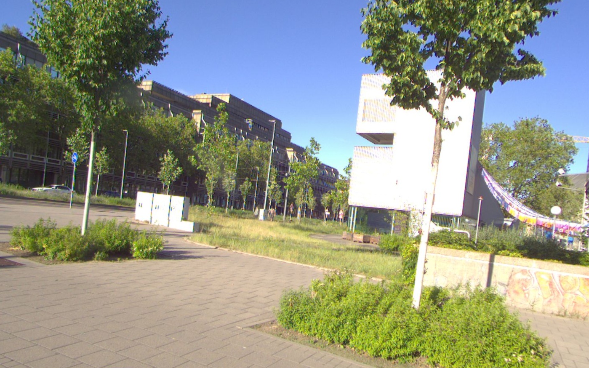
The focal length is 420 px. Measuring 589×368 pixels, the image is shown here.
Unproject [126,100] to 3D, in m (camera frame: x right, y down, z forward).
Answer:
(-3.54, -1.68, 9.13)

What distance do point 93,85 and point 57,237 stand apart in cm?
311

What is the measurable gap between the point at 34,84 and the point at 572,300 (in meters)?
60.2

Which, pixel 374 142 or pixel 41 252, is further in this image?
pixel 374 142

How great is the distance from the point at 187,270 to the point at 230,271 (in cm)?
84

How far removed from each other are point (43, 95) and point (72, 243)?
55731mm

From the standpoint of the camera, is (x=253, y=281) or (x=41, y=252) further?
(x=41, y=252)

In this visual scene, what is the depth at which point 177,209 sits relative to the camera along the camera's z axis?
19.1 metres

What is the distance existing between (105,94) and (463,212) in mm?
27916

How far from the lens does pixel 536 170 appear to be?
211 ft

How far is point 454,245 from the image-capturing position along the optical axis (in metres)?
9.97

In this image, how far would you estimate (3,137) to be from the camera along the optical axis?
3922 centimetres

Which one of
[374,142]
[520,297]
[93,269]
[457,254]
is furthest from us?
[374,142]

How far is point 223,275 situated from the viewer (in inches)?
304

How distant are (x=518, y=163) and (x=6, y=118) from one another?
243ft

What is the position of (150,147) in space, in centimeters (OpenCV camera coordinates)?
(-2366, -560, 7012)

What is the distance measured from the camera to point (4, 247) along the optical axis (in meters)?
8.70

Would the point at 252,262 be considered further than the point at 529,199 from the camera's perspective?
No

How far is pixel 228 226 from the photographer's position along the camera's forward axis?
74.0 feet

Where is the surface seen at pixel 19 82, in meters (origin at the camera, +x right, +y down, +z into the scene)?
(-34.79, -12.19, 55.18)

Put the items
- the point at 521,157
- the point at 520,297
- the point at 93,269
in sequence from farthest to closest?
1. the point at 521,157
2. the point at 520,297
3. the point at 93,269

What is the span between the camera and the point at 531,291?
7.66 meters

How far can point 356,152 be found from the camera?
36058 millimetres
